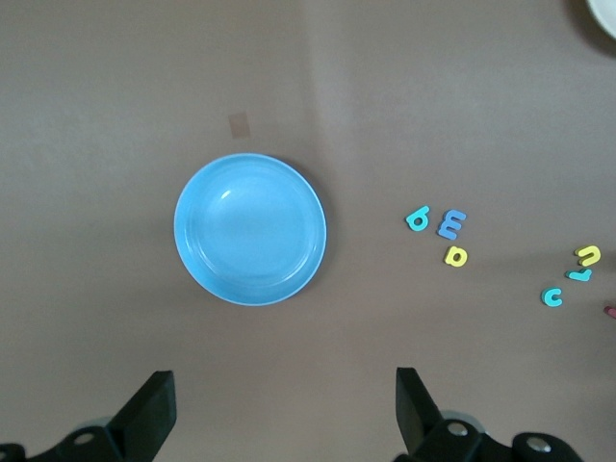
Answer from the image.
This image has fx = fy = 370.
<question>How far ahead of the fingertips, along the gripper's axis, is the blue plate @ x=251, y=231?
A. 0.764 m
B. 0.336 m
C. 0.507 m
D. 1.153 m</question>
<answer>B. 0.336 m</answer>
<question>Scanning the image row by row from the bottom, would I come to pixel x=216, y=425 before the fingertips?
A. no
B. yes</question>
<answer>B. yes</answer>
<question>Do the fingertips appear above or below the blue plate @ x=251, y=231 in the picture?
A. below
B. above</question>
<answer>A. below</answer>
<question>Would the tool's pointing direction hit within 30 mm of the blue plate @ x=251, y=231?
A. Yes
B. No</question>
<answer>B. No</answer>
